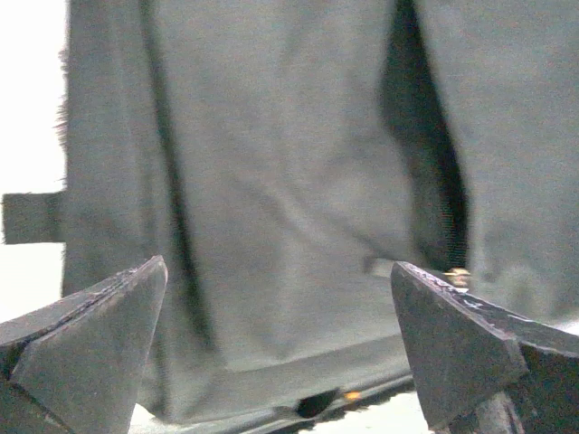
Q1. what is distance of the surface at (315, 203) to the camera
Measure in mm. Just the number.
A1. 226

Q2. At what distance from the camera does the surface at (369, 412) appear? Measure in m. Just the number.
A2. 0.294

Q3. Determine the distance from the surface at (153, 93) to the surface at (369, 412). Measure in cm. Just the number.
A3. 26.7

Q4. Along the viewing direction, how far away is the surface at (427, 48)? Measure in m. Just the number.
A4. 0.246

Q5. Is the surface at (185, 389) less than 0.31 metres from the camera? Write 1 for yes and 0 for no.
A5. 1

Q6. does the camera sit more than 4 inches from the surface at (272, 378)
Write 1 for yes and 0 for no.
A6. 1

